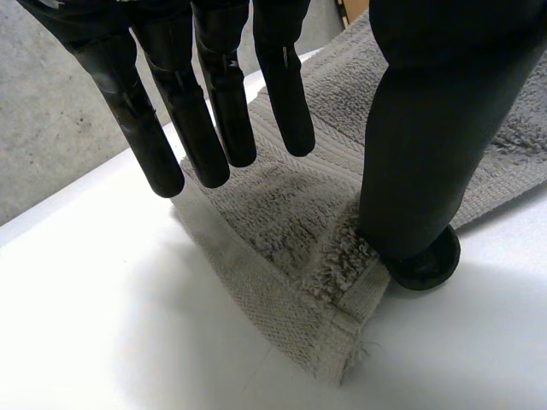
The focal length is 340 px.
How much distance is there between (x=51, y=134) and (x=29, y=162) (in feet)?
0.183

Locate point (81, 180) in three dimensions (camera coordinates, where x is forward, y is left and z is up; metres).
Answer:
(0.522, 0.302, 0.043)

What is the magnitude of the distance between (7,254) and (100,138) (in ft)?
1.083

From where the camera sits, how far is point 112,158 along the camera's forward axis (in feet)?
1.927

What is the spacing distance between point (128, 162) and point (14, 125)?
18.2 cm

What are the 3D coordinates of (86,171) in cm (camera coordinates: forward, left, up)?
(56.5, 31.8, 6.2)

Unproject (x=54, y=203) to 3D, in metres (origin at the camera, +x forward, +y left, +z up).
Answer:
(0.462, 0.306, 0.006)

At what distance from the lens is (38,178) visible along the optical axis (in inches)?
20.22

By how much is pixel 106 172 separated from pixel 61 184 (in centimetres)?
11.0

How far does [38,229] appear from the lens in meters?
0.360

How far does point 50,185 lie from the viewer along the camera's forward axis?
1.726ft

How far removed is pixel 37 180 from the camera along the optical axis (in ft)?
1.682

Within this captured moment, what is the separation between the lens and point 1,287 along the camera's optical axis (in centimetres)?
24.2

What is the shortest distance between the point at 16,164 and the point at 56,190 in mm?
64

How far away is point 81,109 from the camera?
1.832 ft

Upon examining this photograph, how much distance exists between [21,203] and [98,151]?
0.143 metres

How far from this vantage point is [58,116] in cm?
53.3

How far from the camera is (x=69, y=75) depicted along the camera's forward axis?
0.544 metres
